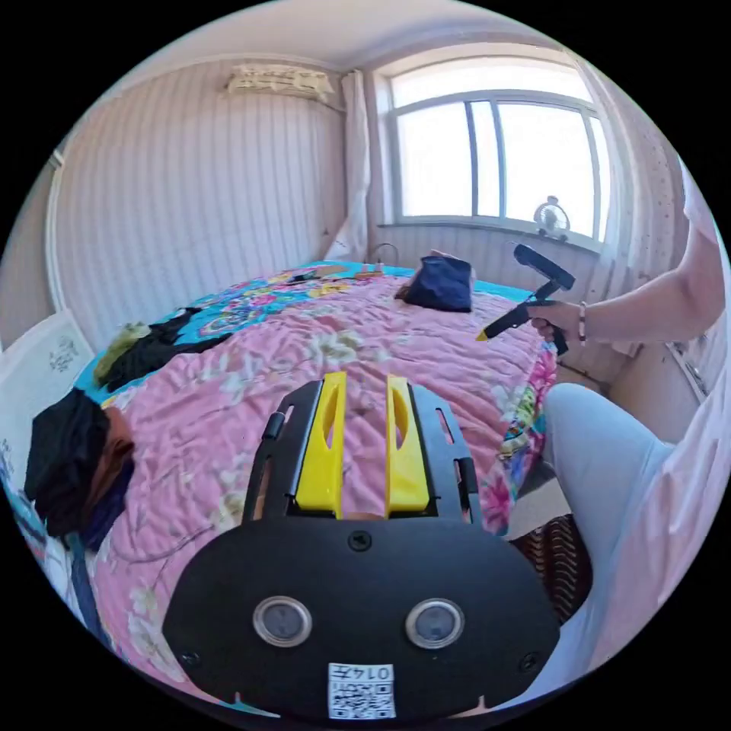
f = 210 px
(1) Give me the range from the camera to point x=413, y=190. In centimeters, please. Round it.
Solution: Maybe 171 centimeters.
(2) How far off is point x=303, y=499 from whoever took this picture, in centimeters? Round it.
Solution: The depth is 6 centimeters.
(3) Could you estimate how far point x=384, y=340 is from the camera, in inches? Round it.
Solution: It's roughly 22 inches from the lens.
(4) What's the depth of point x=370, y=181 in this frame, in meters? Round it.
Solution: Roughly 1.71 meters.
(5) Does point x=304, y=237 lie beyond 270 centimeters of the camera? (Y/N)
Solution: N
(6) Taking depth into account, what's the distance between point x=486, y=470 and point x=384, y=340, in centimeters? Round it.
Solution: Approximately 40 centimeters.
